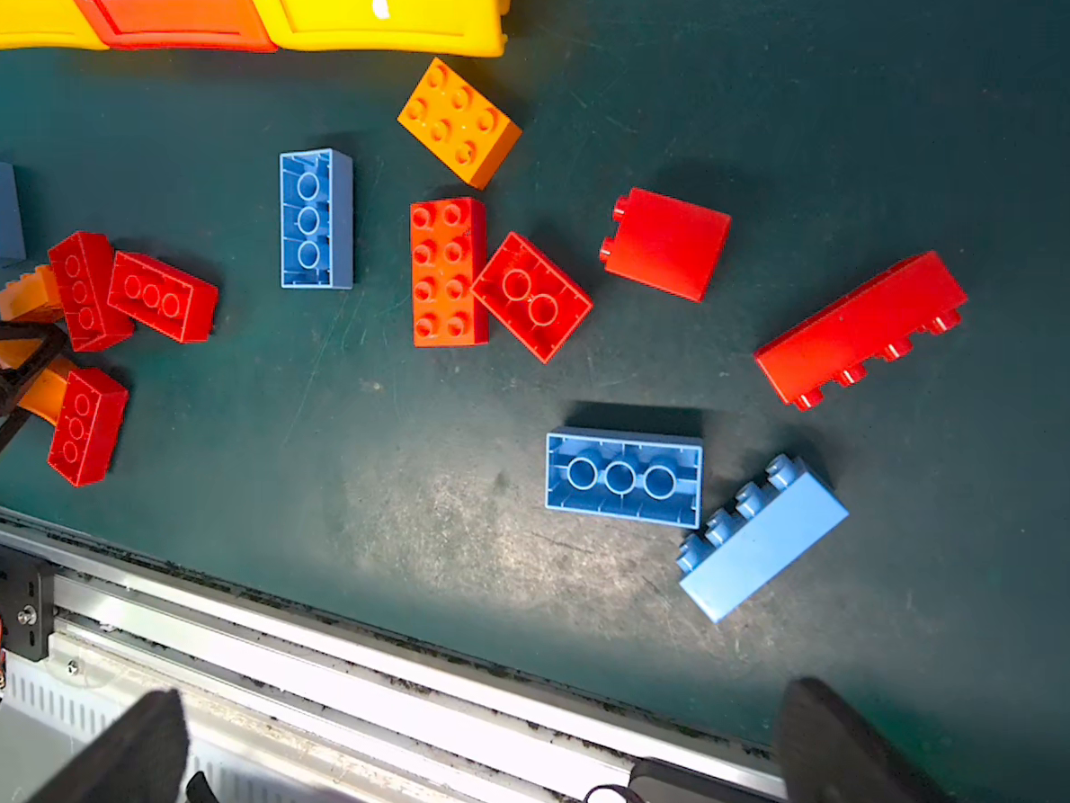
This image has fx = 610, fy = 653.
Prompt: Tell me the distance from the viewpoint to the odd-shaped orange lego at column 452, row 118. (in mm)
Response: 276 millimetres.

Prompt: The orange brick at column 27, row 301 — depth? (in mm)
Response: 382 millimetres.

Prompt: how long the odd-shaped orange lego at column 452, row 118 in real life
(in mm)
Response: 51 millimetres.

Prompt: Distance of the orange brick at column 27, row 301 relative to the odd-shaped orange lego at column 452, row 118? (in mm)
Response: 297 millimetres.

